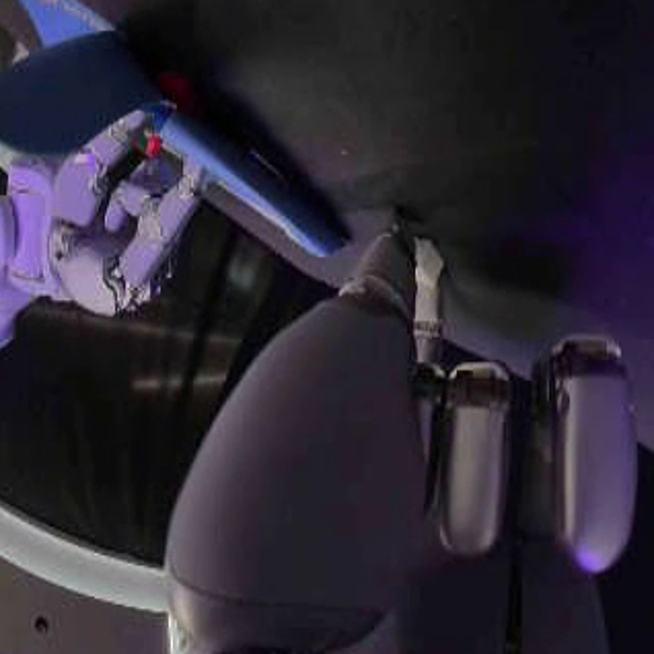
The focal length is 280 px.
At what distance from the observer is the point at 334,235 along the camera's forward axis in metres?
0.190

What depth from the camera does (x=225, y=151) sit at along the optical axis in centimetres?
12.6

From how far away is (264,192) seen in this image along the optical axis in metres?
0.143

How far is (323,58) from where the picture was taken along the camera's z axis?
0.212ft

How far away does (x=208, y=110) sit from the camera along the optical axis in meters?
0.120

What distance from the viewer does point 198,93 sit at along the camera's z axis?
10.8 centimetres
